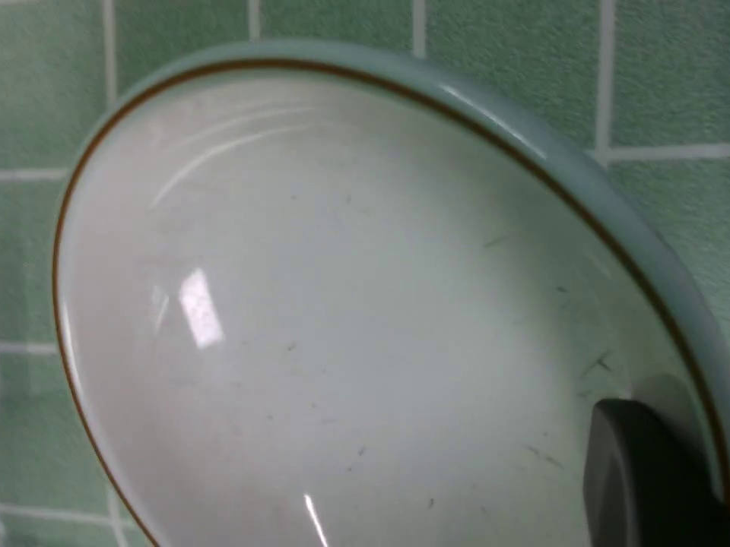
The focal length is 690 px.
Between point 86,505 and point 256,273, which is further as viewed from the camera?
point 86,505

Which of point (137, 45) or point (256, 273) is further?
point (137, 45)

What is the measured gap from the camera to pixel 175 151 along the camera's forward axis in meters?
0.132

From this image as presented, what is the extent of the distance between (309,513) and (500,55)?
4.05 inches

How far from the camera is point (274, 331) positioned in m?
0.140

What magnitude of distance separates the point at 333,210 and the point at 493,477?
5.9 cm

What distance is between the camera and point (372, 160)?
0.399ft

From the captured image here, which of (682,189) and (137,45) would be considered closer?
(682,189)

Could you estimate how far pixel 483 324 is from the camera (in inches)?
4.98

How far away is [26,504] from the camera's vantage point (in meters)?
0.187

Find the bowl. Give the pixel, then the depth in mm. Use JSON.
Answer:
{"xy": [327, 319], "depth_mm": 136}

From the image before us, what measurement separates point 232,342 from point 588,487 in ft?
0.244

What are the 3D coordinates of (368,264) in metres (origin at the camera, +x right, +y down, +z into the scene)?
(0.001, -0.002, 0.130)

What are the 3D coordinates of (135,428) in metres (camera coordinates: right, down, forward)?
(-0.050, 0.034, 0.152)

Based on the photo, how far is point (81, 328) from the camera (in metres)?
0.151

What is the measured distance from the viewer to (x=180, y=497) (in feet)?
0.497

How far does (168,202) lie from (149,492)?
6.5cm

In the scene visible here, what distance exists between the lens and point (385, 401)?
0.445 feet
